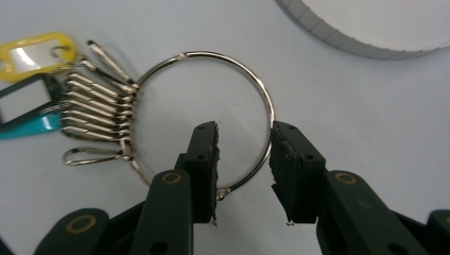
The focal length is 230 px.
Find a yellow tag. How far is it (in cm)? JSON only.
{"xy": [27, 60], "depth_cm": 12.8}
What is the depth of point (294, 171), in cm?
7.6
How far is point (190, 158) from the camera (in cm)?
7.4
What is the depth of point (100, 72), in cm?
12.8
